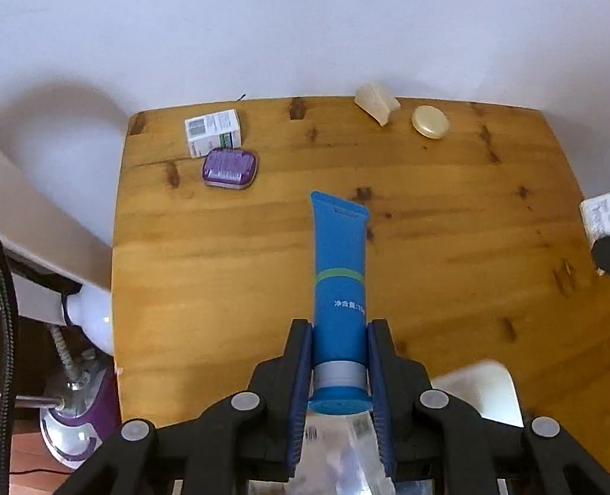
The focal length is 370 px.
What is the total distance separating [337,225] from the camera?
5.67 inches

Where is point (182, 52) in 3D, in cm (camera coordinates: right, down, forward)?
(-13.7, -21.0, 34.2)

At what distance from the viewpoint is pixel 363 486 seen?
25.1 cm

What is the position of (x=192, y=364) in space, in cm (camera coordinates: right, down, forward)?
(-10.7, 10.9, 32.0)

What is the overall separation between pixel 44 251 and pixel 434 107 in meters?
0.49

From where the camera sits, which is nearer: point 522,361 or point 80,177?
point 522,361

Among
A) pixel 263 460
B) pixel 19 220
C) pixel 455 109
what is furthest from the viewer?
pixel 455 109

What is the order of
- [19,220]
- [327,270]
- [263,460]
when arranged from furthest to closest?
1. [19,220]
2. [327,270]
3. [263,460]

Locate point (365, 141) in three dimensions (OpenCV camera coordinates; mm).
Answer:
(72, -129, 428)

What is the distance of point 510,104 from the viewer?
18.66 inches

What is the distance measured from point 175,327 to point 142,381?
2.52 inches

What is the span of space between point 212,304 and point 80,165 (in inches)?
13.51

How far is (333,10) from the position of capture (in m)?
0.31

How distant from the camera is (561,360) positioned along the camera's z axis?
34.3 centimetres

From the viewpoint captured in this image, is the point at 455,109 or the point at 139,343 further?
the point at 455,109

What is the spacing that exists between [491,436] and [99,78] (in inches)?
18.16

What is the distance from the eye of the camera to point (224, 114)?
386mm

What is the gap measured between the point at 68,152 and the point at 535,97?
2.350ft

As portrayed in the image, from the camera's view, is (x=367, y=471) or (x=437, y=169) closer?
(x=367, y=471)

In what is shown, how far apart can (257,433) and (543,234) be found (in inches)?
18.30

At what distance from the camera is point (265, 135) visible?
1.374ft

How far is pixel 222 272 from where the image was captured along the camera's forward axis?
35.4 centimetres

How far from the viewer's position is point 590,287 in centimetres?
38.3
